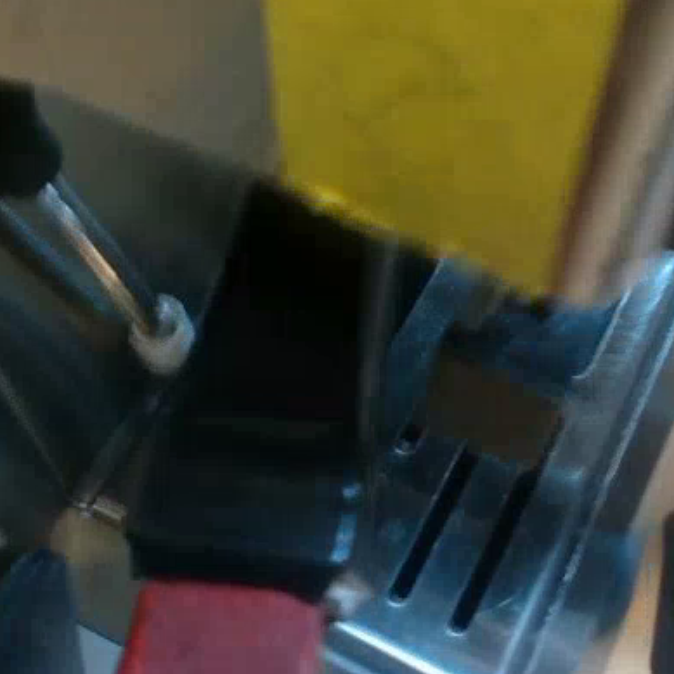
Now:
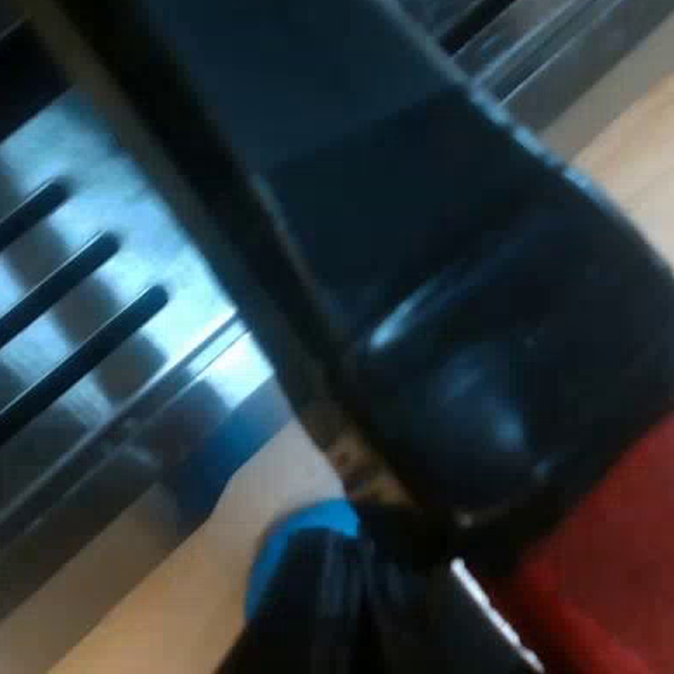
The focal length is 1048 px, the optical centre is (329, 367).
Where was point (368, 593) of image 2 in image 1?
on the gripper
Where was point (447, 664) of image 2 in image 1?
on the gripper
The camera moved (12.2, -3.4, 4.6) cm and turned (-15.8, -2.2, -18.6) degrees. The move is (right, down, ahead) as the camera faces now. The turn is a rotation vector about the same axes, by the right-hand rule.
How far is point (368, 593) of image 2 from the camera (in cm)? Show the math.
Same point in image 1: it moves with the camera, so can't triangulate
Depth: about 9.9 cm
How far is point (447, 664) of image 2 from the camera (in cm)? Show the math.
Same point in image 1: it moves with the camera, so can't triangulate
Depth: about 8.4 cm
